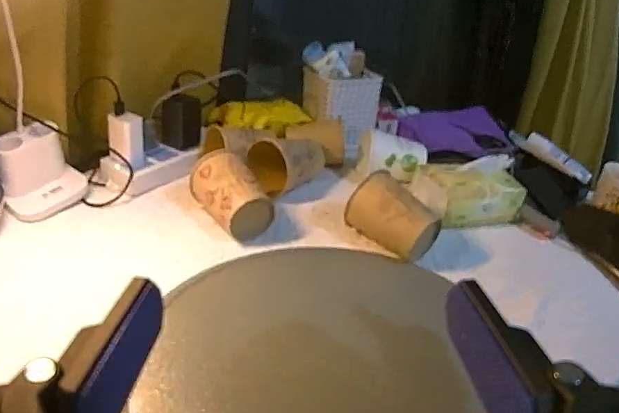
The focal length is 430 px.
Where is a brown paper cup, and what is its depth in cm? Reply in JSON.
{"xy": [382, 209], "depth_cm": 40.9}
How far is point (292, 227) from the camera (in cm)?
45.9
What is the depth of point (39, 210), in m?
0.403
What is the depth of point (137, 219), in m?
0.437
